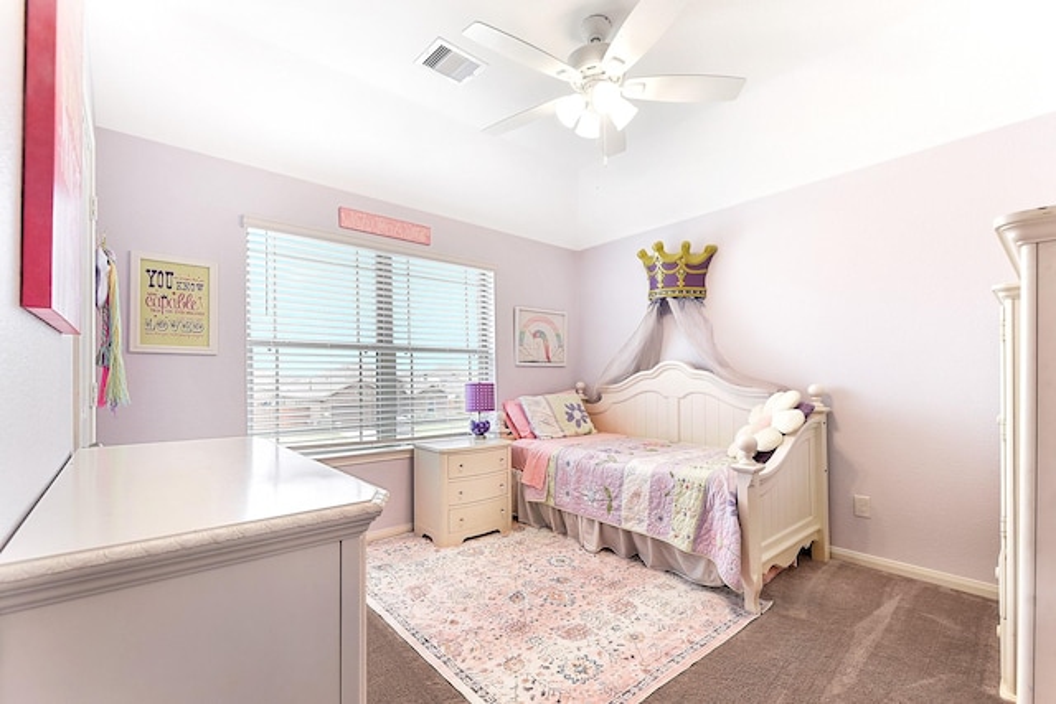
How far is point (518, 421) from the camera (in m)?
3.734
